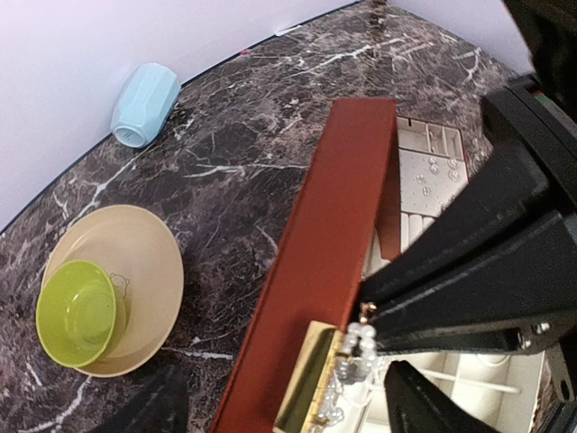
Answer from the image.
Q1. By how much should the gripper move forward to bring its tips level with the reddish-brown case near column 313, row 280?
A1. 0.012 metres.

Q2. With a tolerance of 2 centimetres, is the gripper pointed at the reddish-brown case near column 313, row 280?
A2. No.

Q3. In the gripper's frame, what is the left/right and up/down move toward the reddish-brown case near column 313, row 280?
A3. Right 0.007 metres and up 0.034 metres.

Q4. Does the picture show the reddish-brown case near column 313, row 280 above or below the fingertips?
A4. Above.

